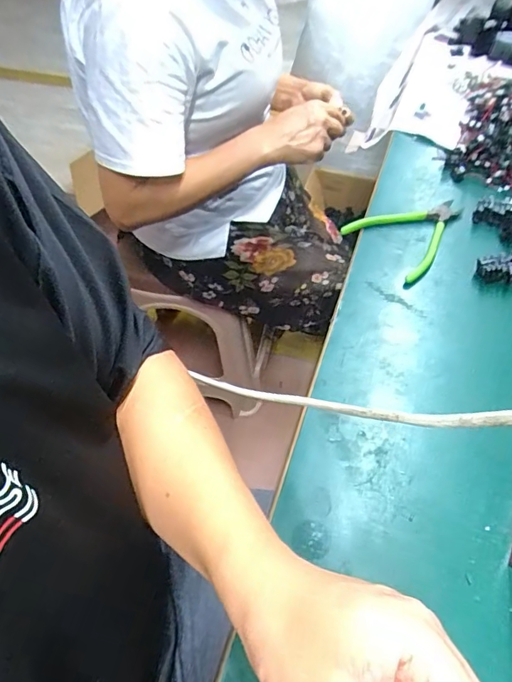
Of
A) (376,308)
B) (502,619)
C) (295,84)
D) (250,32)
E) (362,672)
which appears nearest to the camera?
(362,672)

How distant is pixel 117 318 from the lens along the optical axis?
12.97 inches

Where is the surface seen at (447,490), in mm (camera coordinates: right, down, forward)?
(153, 120, 386)

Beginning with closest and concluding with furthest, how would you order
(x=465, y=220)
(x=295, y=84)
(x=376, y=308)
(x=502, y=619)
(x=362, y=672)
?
(x=362, y=672), (x=502, y=619), (x=376, y=308), (x=465, y=220), (x=295, y=84)

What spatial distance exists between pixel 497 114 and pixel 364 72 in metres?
0.755

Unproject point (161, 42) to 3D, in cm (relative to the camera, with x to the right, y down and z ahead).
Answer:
(-10.4, -32.8, 53.1)

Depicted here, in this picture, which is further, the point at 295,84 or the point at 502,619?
the point at 295,84

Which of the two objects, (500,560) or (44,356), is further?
(500,560)

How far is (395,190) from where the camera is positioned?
62.7 centimetres

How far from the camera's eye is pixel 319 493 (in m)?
0.393

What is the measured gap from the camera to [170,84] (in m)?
0.569

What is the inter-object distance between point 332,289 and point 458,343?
0.457m

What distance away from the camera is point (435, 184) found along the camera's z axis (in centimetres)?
63.4

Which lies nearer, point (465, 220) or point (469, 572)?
point (469, 572)

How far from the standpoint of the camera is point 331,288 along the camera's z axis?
0.908 m

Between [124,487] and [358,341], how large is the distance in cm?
26.8

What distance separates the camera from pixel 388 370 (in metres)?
0.458

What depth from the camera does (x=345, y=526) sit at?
37.6cm

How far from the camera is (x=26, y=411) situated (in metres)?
0.226

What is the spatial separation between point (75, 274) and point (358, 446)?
0.270 m

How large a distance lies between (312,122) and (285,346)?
2.116 feet

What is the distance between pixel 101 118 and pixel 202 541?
519 millimetres

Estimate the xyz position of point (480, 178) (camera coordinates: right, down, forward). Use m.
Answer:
(0.282, -0.204, 0.609)
